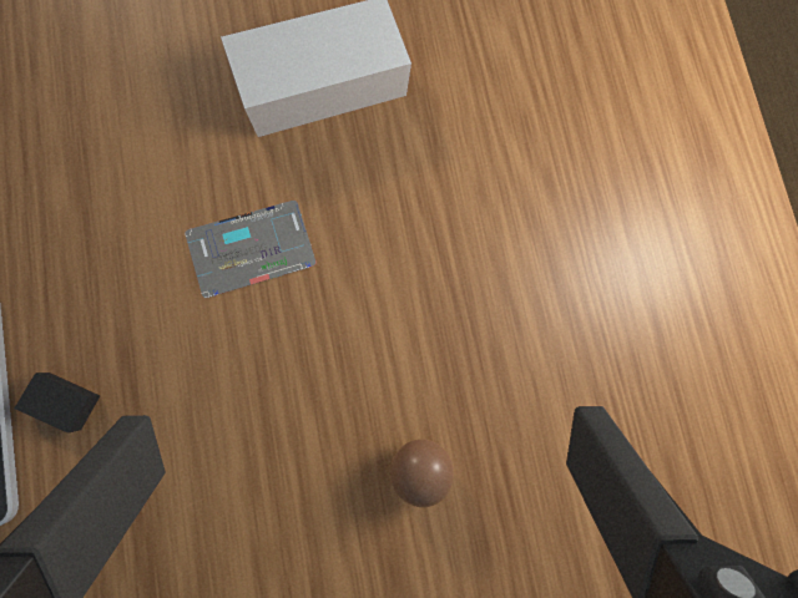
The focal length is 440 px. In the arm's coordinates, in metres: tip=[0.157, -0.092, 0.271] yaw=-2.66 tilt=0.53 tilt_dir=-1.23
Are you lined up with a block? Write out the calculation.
Block: pixel (57, 401)
Spot straight below the gripper: (363, 390)
Offset right in the picture ≈ -0.202 m
Offset up in the picture ≈ -0.003 m
Picture right, in the arm's axes = (cos(yaw), sin(yaw)) = (cos(-2.66), sin(-2.66)) = (-0.886, -0.463)
Picture up, in the arm's axes = (-sin(yaw), cos(yaw)) = (0.463, -0.886)
Move = offset right * picture right + offset up * picture up = -0.202 * (-0.886, -0.463) + (-0.003) * (0.463, -0.886) = (0.178, 0.096) m
Goal = tip + move = (0.157, -0.092) + (0.178, 0.096) = (0.335, 0.004) m
Length of the move = sqrt(0.178^2 + 0.096^2) = 0.202 m
Lined up (within 0.02 m)? 0.202 >= 0.02, so no
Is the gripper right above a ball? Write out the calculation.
Ball: pixel (422, 472)
Spot straight below the gripper: (363, 390)
Offset right in the picture ≈ 0.036 m
Offset up in the picture ≈ -0.049 m
Picture right, in the arm's axes = (cos(yaw), sin(yaw)) = (cos(-2.66), sin(-2.66)) = (-0.886, -0.463)
Picture up, in the arm's axes = (-sin(yaw), cos(yaw)) = (0.463, -0.886)
Move = offset right * picture right + offset up * picture up = 0.036 * (-0.886, -0.463) + (-0.049) * (0.463, -0.886) = (-0.055, 0.027) m
Goal = tip + move = (0.157, -0.092) + (-0.055, 0.027) = (0.102, -0.065) m
Length of the move = sqrt((-0.055)^2 + 0.027^2) = 0.061 m
Lined up (within 0.02 m)? 0.061 >= 0.02, so no
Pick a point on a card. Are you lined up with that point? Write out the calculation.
Card: pixel (249, 248)
Spot straight below the gripper: (363, 390)
Offset right in the picture ≈ -0.085 m
Offset up in the picture ≈ 0.107 m
Picture right, in the arm's axes = (cos(yaw), sin(yaw)) = (cos(-2.66), sin(-2.66)) = (-0.886, -0.463)
Picture up, in the arm's axes = (-sin(yaw), cos(yaw)) = (0.463, -0.886)
Move = offset right * picture right + offset up * picture up = -0.085 * (-0.886, -0.463) + 0.107 * (0.463, -0.886) = (0.125, -0.055) m
Goal = tip + move = (0.157, -0.092) + (0.125, -0.055) = (0.282, -0.147) m
Length of the move = sqrt(0.125^2 + (-0.055)^2) = 0.137 m
Lined up (within 0.02 m)? 0.137 >= 0.02, so no
